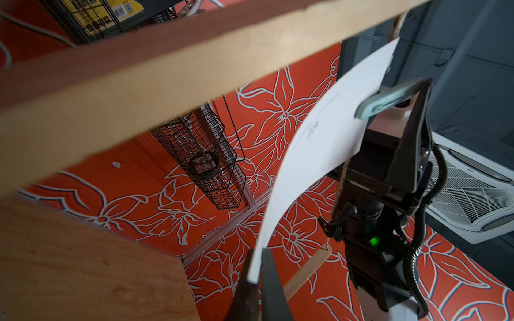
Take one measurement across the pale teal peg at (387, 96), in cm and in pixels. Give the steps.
Real span ≈ 1.4 cm
Edge pixels: (383, 87), (392, 106)
Span in pixels = √((392 − 383)² + (106 − 87)²) = 21 px
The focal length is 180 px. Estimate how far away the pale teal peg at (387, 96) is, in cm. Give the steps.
Distance from the camera = focal length × real span / span in pixels = 180 × 1.4 / 21 = 12.0 cm
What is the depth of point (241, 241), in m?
0.87
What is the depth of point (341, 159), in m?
0.16
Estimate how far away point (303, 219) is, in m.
0.88
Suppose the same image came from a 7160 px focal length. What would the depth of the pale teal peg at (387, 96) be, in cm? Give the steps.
Distance from the camera = focal length × real span / span in pixels = 7160 × 1.4 / 21 = 477.3 cm
